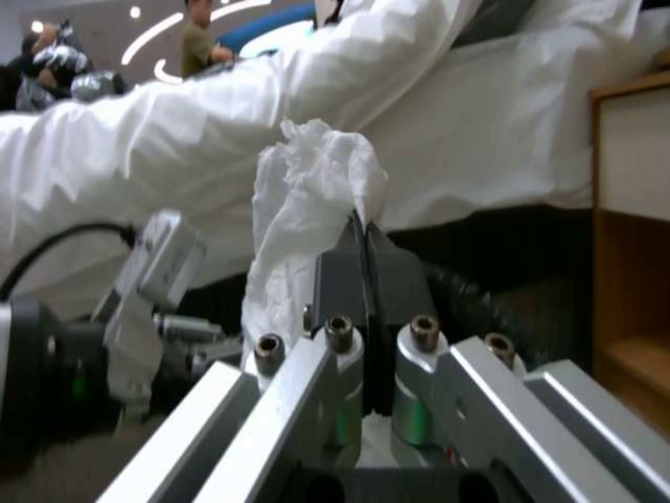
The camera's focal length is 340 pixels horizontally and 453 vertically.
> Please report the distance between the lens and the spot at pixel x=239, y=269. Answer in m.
0.523
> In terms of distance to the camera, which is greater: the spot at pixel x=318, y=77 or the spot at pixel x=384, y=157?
spot at pixel x=384, y=157
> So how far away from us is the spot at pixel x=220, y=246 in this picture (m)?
0.509
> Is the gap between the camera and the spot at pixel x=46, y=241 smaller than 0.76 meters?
yes
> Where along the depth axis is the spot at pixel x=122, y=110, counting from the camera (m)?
0.439
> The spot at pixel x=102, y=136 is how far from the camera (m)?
0.428
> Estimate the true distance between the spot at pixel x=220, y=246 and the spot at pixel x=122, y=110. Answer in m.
0.180
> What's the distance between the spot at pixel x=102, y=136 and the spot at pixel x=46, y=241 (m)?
0.115
